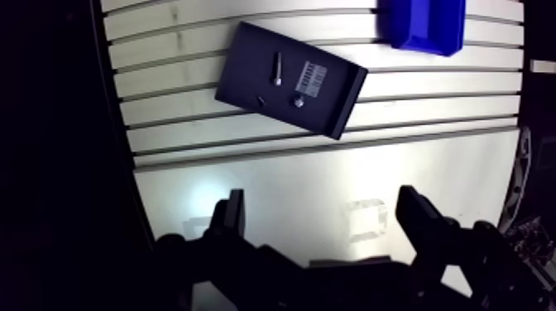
The tray located at (248, 59) needs to end up where the bolt located at (278, 69) is; how far left/right, up/down and forward/back should it go by the camera's axes?
46 millimeters right, 17 millimeters down, 3 millimeters back
With the gripper camera view in mind, would the tray located at (248, 59) be narrower than 70 millimeters?
No
